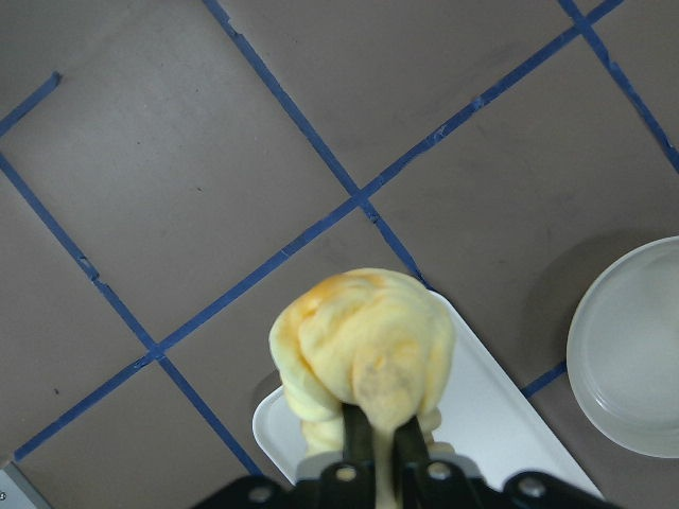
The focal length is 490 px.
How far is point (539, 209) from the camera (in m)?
0.437
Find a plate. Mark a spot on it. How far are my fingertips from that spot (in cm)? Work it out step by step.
Where the fingertips would meet: pixel (377, 432), depth ≈ 16.0 cm
Plate: pixel (623, 334), depth ≈ 44.4 cm
Forward = object depth − fingertip depth = 44.4 − 16.0 = 28.4 cm
Right of the fingertips ≈ 24.2 cm
Down from the fingertips ≈ 1.4 cm
Total distance = √(forward² + right² + down²) = √(28.4² + 24.2² + 1.4²) = 37.3 cm
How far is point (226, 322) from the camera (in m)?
0.459
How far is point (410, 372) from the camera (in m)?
0.154
